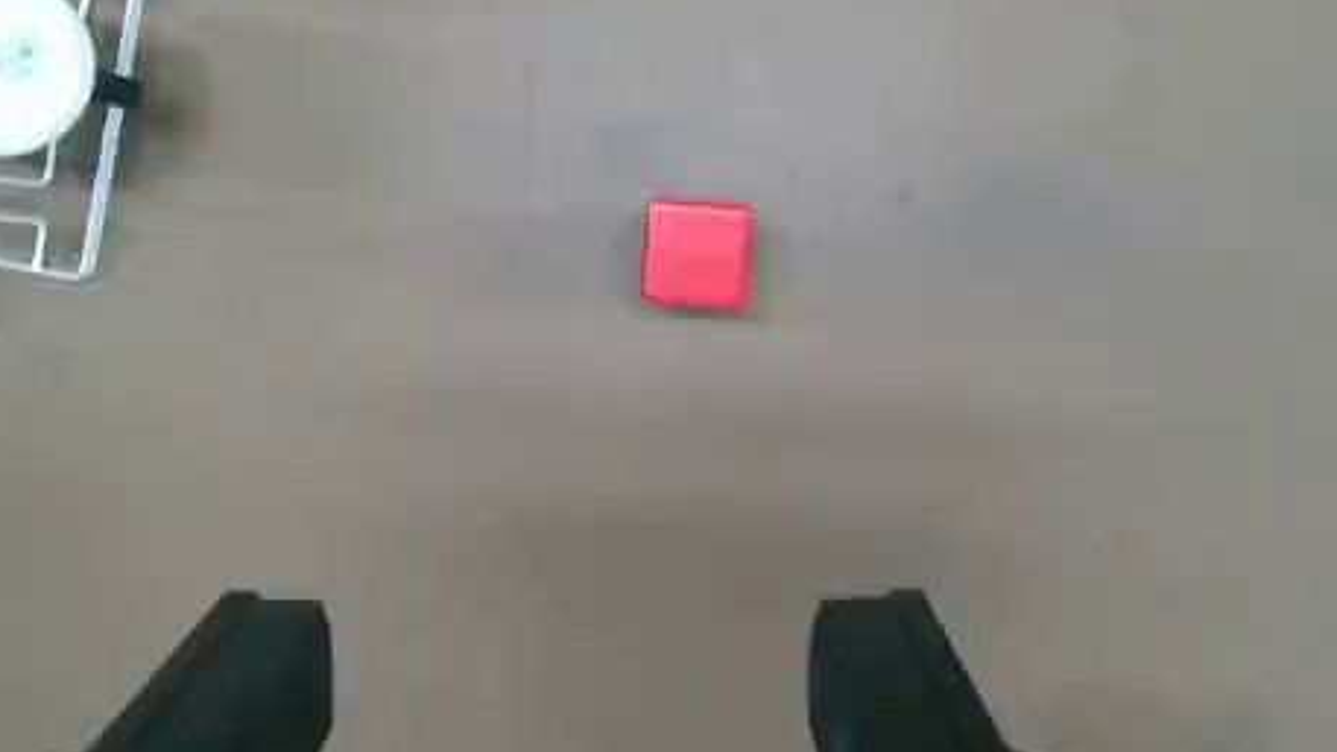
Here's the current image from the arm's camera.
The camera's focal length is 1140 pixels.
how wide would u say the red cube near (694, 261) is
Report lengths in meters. 0.053 meters.
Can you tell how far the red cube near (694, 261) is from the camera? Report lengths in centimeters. 59.3 centimeters.
